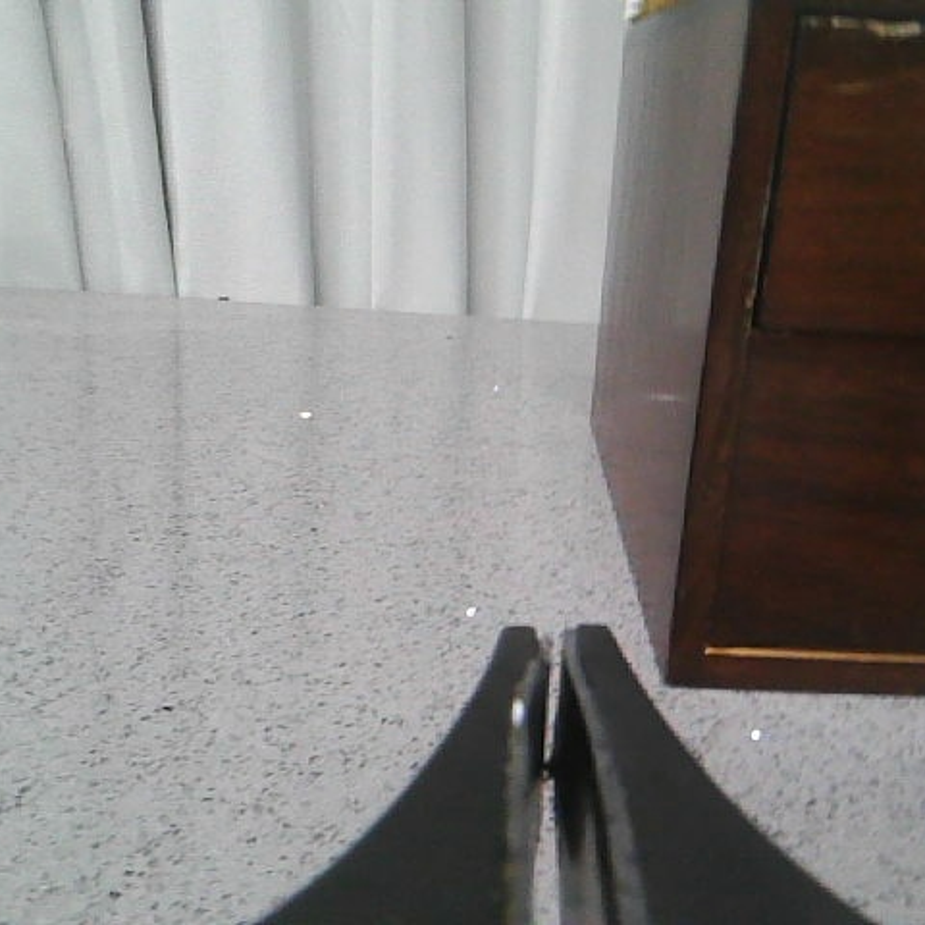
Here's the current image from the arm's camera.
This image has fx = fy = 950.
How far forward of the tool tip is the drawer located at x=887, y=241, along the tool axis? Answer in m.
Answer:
Around 0.165 metres.
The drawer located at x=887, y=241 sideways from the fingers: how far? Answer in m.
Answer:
Right: 0.094 metres.
